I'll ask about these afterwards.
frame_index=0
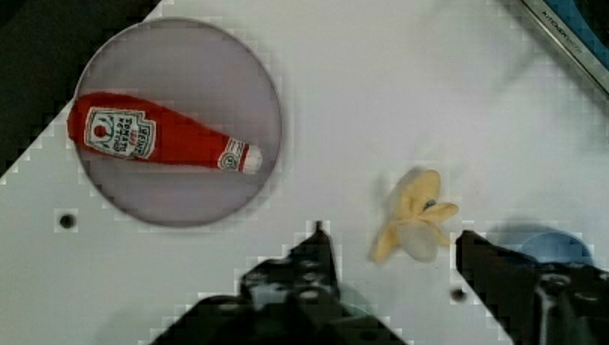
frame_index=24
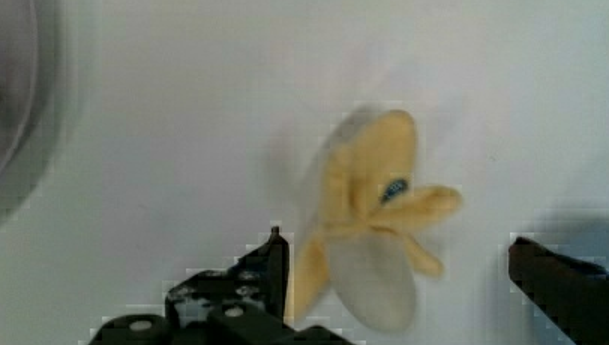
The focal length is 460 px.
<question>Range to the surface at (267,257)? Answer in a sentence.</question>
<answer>The z-distance from the camera to the surface at (267,257) is 0.138 m.</answer>
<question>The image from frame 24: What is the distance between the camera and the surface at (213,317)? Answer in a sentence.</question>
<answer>The depth of the surface at (213,317) is 0.100 m.</answer>
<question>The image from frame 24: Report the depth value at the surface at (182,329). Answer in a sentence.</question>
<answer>By my estimate, the surface at (182,329) is 0.102 m from the camera.</answer>
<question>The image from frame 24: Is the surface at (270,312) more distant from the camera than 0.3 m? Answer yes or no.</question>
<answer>No.</answer>
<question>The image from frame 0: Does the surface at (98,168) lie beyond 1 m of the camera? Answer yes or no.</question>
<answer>No.</answer>
